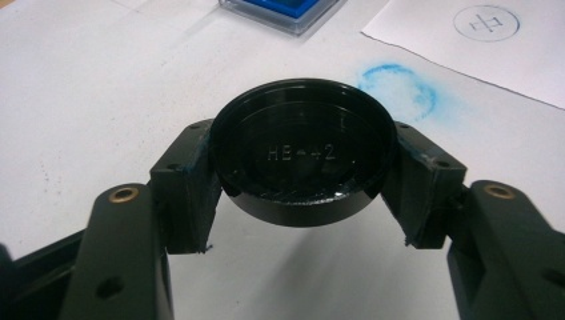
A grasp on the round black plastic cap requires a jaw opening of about 6 centimeters.
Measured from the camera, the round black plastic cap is 10 centimeters away.
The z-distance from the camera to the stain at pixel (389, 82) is 18 centimeters.
